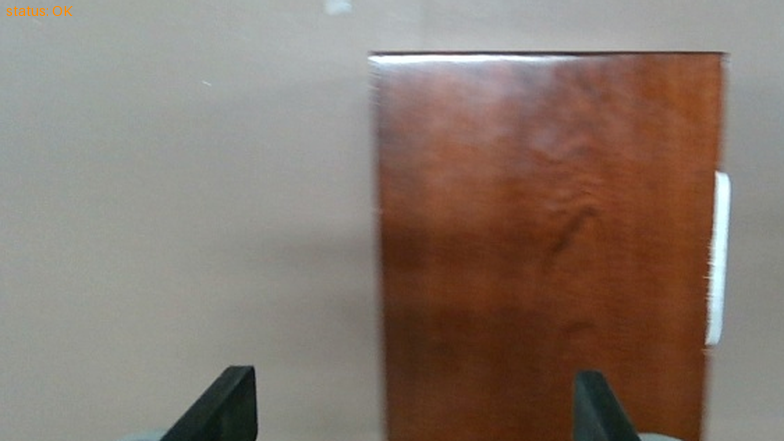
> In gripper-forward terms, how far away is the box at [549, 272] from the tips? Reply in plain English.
About 238 millimetres.
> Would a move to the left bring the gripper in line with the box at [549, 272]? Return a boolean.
False
